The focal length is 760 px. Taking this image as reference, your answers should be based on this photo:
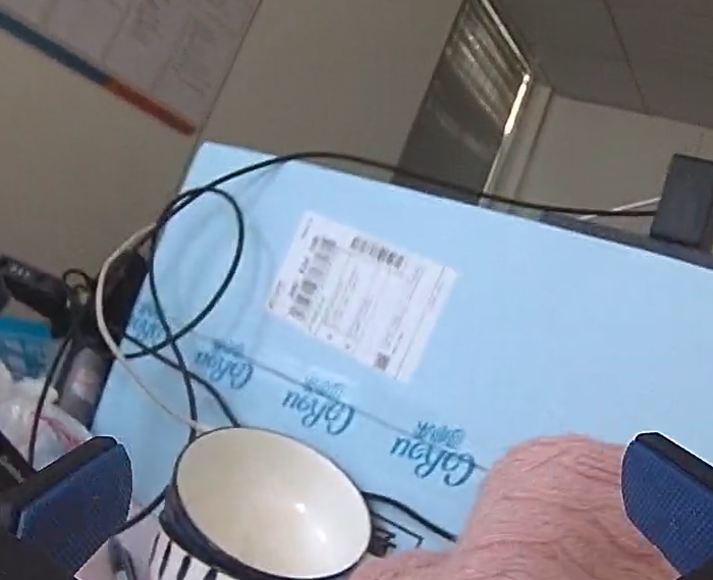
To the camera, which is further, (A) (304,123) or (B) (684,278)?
(A) (304,123)

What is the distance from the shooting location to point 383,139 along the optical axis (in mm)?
3318

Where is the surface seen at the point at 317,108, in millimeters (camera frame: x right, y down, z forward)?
(-155, -704, 2899)

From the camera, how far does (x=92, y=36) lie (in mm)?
2014

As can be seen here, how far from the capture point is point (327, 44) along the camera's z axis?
282.3 cm

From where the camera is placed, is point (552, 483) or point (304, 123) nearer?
point (552, 483)

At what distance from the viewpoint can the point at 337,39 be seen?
285.4 centimetres

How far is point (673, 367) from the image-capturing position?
0.359 meters

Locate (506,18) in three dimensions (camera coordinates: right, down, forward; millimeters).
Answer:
(801, -1447, 3828)

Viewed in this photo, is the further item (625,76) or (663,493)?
(625,76)

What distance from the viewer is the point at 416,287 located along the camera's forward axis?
1.499ft

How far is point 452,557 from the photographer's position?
7.95 inches

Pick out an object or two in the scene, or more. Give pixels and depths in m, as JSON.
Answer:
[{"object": "black-and-white striped bowl", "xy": [266, 535], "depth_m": 0.394}, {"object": "marker", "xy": [125, 571], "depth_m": 0.393}]

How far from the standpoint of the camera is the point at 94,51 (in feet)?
6.689

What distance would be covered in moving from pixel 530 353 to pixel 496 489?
0.190 meters

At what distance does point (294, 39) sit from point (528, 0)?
1.479 meters

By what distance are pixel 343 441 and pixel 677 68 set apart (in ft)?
12.165

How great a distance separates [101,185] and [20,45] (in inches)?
20.72
